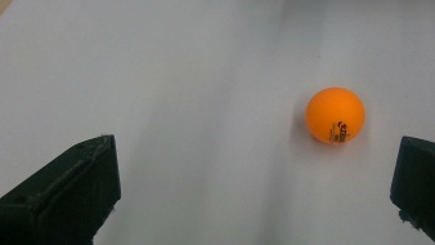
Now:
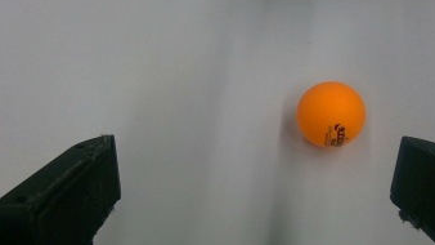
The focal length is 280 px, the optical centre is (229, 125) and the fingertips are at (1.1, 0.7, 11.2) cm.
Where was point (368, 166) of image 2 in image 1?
[368, 162]
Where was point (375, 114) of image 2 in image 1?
[374, 118]
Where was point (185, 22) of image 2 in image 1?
[208, 35]
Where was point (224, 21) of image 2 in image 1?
[243, 35]
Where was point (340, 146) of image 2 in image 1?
[342, 142]
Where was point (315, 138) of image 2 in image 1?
[321, 135]
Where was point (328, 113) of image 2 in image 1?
[333, 113]
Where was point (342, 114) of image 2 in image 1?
[345, 113]
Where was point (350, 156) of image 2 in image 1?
[352, 153]
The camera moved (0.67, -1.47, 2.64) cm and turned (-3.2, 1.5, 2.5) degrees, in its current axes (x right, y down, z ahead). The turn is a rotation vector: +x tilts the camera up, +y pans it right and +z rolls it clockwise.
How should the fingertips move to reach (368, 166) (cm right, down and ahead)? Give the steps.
Same point in image 1: (368, 162)
Lens distortion: small
Without the rotation = (368, 162) rotated by (3.2, -1.5, -2.5) degrees = (359, 140)
Shift in y = 140 - 166 = -26 px
Pixels from centre = 140 - 125 = 15 px
Depth = (focal length × move down - pixels from centre × move ahead) / shift = (280 × (-1.47) - 15 × 2.64) / (-26) = (-411.6 - 39.6) / (-26) = -451.2 / (-26) = 17.4 cm
Right of the camera ≈ 8.8 cm
Down from the camera ≈ 2.6 cm
Offset = (right, down, depth) - fingertips = (8.8, 2.6, 17.4) - (1.1, 0.7, 11.2) = (7.7, 1.9, 6.2) cm
Between the fingers? no
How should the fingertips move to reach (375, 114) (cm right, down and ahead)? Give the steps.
Same point in image 1: (374, 118)
Lens distortion: small
Without the rotation = (374, 118) rotated by (3.2, -1.5, -2.5) degrees = (365, 96)
Shift in y = 96 - 114 = -18 px
Pixels from centre = 96 - 125 = -29 px
Depth = (focal length × move down - pixels from centre × move ahead) / shift = (280 × (-1.47) - (-29) × 2.64) / (-18) = (-411.6 - (-76.56)) / (-18) = -335.04 / (-18) = 18.6 cm
Right of the camera = (x - centre x) × depth / focal length = (375 - 229) × 18.6 / 280 = 9.7 cm
Down from the camera = (y - centre y) × depth / focal length = (114 - 125) × 18.6 / 280 = -0.7 cm
Offset = (right, down, depth) - fingertips = (9.7, -0.7, 18.6) - (1.1, 0.7, 11.2) = (8.6, -1.4, 7.4) cm
Between the fingers? no
